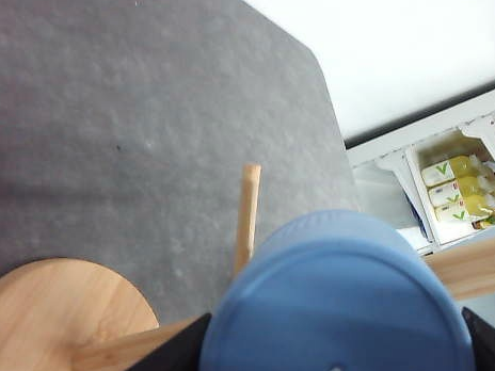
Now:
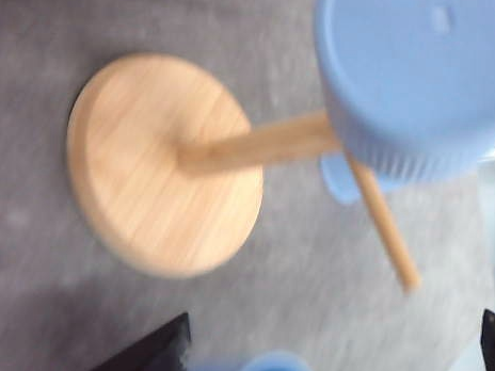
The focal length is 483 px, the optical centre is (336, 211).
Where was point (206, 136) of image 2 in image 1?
[103, 332]
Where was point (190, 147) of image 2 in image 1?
[86, 350]
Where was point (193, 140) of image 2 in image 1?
[90, 338]
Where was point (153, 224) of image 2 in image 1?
out of view
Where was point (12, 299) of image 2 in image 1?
out of view
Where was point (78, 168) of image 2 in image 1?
out of view
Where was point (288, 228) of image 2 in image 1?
out of view
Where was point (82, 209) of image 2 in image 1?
out of view
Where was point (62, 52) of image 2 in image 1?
out of view
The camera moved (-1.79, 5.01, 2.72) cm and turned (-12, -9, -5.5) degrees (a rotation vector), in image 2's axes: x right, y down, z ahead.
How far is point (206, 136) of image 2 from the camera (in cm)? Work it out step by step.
In image 1: (103, 332)
Lens distortion: small
With the camera's turn undone = (103, 332) rotated by (12, 9, 5.5) degrees = (190, 207)
Shift in y = 207 − 136 = 71 px
Pixels from centre = 207 − 211 = -4 px
Depth = (focal length × move down − pixels from centre × move ahead) ÷ shift = (483 × 5.01 − (-4) × 2.72) ÷ 71 = (2419.83 − (-10.88)) ÷ 71 = 2430.71 ÷ 71 = 34.2 cm
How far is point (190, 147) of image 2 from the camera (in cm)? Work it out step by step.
In image 1: (86, 350)
Lens distortion: small
With the camera's turn undone = (86, 350) rotated by (12, 9, 5.5) degrees = (176, 221)
Shift in y = 221 − 147 = 74 px
Pixels from centre = 221 − 211 = 10 px
Depth = (focal length × move down − pixels from centre × move ahead) ÷ shift = (483 × 5.01 − 10 × 2.72) ÷ 74 = (2419.83 − 27.2) ÷ 74 = 2392.63 ÷ 74 = 32.3 cm
